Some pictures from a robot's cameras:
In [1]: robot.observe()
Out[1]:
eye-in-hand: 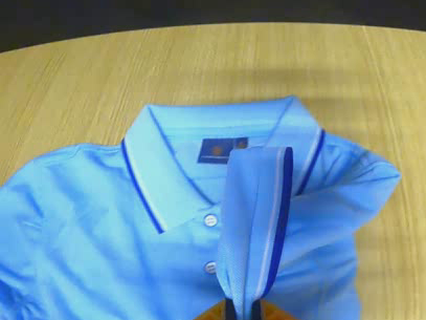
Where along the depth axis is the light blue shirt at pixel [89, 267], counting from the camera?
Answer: Around 245 mm
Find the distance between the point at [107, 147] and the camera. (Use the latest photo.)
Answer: Around 299 mm
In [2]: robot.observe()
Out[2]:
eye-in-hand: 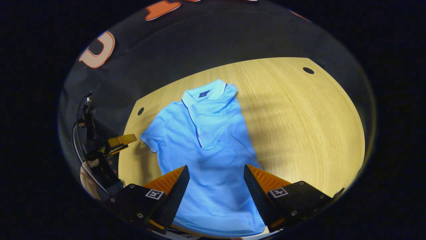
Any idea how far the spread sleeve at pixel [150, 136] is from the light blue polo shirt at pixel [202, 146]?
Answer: Around 240 mm
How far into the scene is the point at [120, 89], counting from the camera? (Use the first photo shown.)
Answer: Around 361 mm
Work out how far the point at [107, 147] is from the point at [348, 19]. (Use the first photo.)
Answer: Around 317 mm
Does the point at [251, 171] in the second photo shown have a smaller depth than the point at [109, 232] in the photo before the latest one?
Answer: Yep
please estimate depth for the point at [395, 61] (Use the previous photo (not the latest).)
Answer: Around 317 mm
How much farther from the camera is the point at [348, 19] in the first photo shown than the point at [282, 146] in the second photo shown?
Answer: 146 mm
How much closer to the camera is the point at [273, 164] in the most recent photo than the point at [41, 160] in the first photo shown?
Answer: 112 mm
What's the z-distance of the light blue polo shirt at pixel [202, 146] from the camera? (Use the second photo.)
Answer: Around 256 mm
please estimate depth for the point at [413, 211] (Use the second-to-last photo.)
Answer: Around 230 mm
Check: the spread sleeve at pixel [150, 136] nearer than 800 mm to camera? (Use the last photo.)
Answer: Yep
